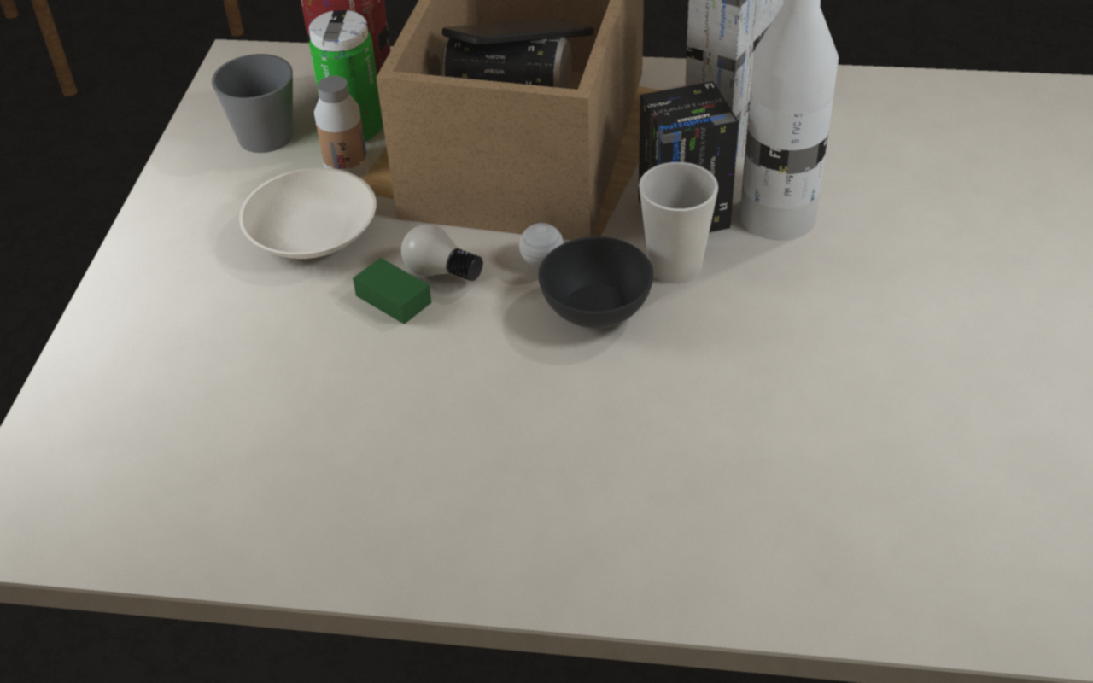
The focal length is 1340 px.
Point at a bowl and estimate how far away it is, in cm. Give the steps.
Location: (595, 281)
Opposite edges: (539, 282), (651, 282)
Apparent size = 651 - 539 = 112 px
True size ≈ 10.4 cm
Depth = focal length * true size / apparent size = 1340 * 10.4 / 112 = 124.4 cm
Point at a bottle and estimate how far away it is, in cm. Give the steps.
Location: (340, 127)
Opposite edges: (330, 76), (346, 171)
Apparent size = sqrt((346 - 330)^2 + (171 - 76)^2) = 96 px
True size ≈ 10.0 cm
Depth = focal length * true size / apparent size = 1340 * 10.0 / 96 = 139.6 cm
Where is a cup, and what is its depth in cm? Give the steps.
Location: (675, 227)
Opposite edges: (678, 162), (678, 283)
Apparent size = 283 - 162 = 121 px
True size ≈ 11.3 cm
Depth = focal length * true size / apparent size = 1340 * 11.3 / 121 = 125.1 cm
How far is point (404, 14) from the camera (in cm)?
295.1
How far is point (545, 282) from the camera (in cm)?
123.7
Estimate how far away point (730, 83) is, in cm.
131.2
